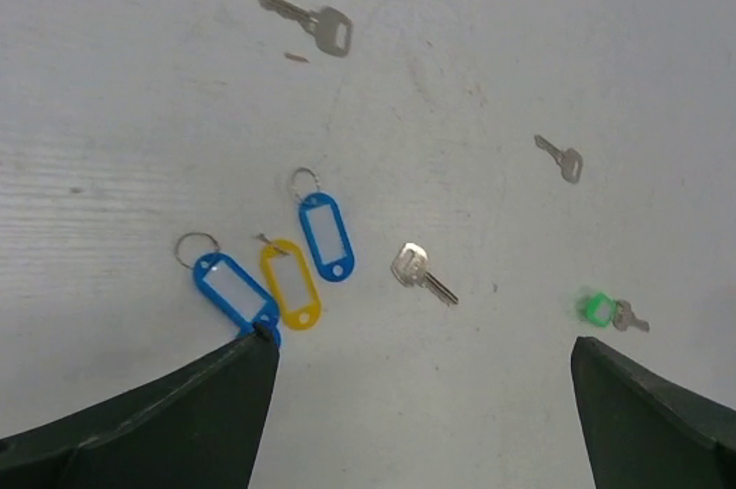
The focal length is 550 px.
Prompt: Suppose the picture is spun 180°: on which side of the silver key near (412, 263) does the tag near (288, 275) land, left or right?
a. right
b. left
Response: a. right

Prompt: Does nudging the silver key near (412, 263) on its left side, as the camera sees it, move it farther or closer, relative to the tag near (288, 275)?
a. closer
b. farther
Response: b. farther

